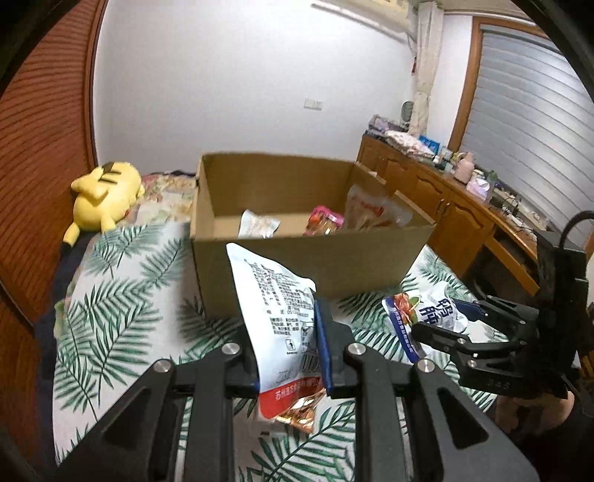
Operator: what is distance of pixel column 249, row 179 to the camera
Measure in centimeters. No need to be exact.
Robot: 39cm
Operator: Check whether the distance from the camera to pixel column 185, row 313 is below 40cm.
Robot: yes
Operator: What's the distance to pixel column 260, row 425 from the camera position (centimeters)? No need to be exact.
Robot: 16cm
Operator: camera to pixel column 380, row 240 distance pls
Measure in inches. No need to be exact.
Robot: 10in
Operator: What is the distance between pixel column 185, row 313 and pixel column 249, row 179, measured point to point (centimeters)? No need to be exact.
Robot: 26cm
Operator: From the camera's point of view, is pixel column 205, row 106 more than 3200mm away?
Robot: no
